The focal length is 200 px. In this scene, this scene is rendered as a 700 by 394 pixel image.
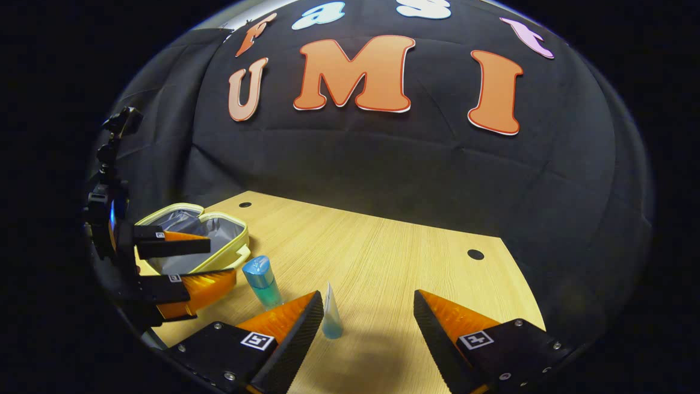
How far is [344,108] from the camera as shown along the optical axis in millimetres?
507

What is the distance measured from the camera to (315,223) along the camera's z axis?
590 millimetres

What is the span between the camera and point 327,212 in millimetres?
664

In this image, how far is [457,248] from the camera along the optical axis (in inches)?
18.57

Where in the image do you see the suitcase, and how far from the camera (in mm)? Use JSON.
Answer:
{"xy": [219, 242], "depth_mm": 446}

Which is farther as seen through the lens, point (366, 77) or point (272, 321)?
point (366, 77)

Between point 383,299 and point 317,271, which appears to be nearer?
point 383,299

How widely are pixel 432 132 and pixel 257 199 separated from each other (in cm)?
70.4

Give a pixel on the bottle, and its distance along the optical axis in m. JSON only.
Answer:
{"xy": [262, 282], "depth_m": 0.214}

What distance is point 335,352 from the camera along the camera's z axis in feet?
0.648

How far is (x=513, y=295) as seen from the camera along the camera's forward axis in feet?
0.874

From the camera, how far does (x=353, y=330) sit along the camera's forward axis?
24.4cm

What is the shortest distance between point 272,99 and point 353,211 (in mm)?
548

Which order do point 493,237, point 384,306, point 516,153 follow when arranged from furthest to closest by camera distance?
point 493,237 > point 516,153 > point 384,306

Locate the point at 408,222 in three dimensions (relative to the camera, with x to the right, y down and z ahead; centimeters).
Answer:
(19.1, 9.4, 61.0)

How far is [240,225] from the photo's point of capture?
440 millimetres

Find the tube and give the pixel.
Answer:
(331, 315)

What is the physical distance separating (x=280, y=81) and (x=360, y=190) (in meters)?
0.533

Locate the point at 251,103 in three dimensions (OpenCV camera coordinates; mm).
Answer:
(-397, -421, 611)

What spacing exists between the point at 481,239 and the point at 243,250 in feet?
2.240
